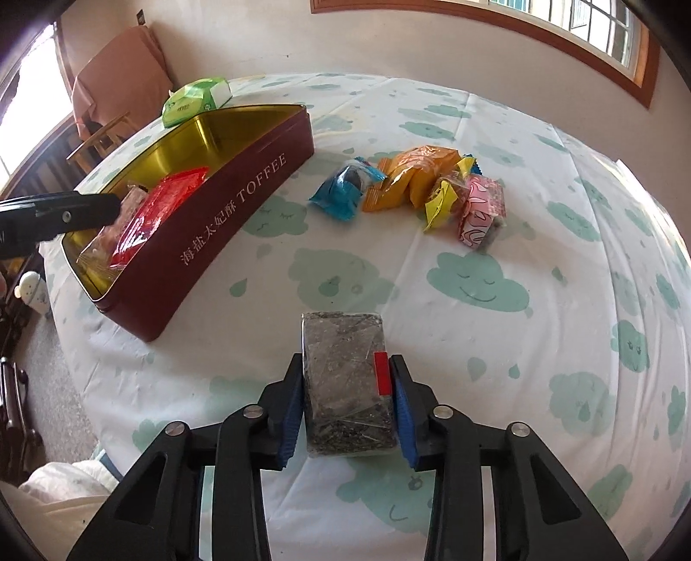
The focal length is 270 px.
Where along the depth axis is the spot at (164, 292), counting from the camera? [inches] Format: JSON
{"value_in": 5.4}

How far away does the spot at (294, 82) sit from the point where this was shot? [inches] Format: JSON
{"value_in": 16.9}

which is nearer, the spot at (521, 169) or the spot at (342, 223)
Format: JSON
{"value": "spot at (342, 223)"}

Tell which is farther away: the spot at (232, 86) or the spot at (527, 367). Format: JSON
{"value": "spot at (232, 86)"}

